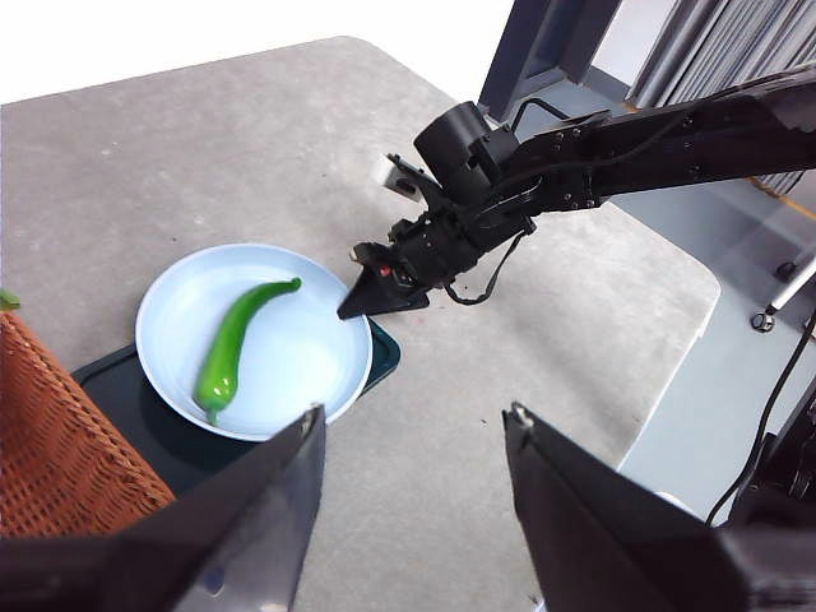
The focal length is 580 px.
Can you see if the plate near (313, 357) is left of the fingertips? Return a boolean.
True
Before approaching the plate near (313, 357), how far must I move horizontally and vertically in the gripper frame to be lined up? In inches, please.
The gripper should go 3.9 inches to the left and 6.6 inches down.
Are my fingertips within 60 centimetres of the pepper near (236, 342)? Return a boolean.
True
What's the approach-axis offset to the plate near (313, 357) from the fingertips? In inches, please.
The plate near (313, 357): 15.2 inches.
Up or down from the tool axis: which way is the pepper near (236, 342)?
Go down.
